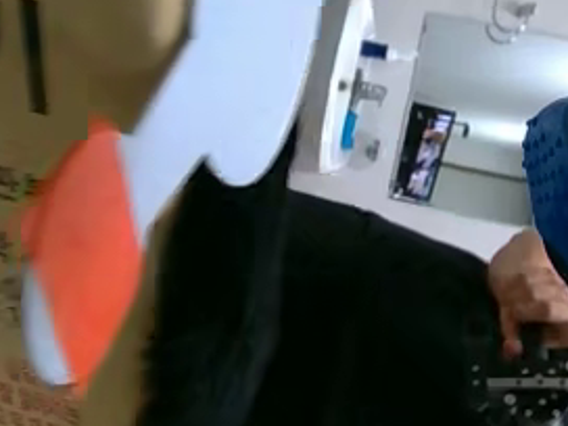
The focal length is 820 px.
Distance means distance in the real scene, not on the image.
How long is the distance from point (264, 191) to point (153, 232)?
0.04 meters

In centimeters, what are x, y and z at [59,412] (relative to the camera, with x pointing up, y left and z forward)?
(-4.2, 4.7, 17.8)

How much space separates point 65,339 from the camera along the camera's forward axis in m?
0.10

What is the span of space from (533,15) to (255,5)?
8.070 ft

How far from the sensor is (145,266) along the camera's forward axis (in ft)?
0.46

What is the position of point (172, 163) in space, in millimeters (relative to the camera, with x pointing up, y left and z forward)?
(7, 16, 117)

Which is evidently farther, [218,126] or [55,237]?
[218,126]

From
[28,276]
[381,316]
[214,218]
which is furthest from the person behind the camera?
[381,316]

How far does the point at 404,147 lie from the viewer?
2677mm

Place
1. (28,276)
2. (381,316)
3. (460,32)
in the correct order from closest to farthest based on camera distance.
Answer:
1. (28,276)
2. (381,316)
3. (460,32)

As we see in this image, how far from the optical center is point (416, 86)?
2.63m

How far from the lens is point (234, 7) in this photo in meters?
0.13

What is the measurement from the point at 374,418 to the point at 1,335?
0.82m

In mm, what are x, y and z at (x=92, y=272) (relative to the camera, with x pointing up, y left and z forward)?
(-7, 23, 100)

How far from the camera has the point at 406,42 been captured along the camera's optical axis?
8.411 feet

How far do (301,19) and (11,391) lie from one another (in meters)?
0.10

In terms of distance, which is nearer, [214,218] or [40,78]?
[40,78]

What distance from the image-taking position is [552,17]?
2393 millimetres

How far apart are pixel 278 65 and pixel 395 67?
236.8cm

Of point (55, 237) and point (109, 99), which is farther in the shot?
point (109, 99)

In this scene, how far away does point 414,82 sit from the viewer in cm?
262.6

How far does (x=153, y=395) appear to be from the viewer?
159 mm

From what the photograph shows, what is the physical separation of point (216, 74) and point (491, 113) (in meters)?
2.59
